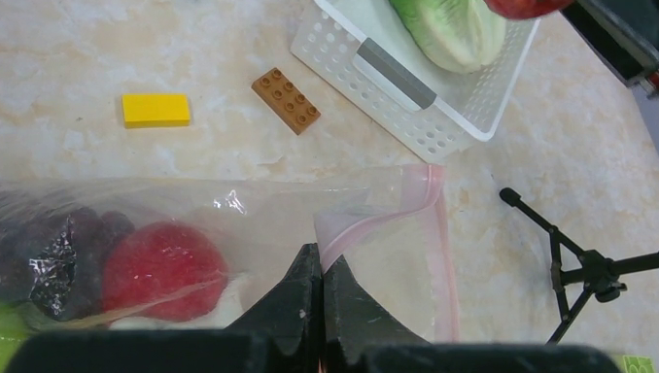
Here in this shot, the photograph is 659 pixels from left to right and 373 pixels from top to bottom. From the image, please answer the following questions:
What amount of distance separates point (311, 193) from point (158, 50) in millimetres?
186

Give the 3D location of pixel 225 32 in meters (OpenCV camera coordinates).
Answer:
(-0.101, -0.149, 0.411)

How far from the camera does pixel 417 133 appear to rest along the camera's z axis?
416 mm

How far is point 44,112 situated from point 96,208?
0.298 ft

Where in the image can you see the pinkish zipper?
(432,204)

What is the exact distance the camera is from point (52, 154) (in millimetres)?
305

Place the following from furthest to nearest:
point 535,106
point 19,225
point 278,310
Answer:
point 535,106, point 19,225, point 278,310

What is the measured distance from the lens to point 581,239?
521mm

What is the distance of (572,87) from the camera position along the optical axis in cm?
63.8

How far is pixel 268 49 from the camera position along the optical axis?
42.6 cm

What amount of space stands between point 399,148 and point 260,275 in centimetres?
21.3

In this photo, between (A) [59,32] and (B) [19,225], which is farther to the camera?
(A) [59,32]

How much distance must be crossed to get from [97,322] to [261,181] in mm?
167

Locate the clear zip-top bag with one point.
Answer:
[271, 214]

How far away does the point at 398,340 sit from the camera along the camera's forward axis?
0.243ft

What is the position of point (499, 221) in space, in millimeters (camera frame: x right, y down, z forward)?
(190, 40, 472)

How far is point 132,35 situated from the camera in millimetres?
368

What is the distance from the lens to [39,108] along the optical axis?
0.313 metres

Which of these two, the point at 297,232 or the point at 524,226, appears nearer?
the point at 297,232

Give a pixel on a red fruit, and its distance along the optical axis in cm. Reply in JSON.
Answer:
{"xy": [164, 270], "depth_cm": 27.2}
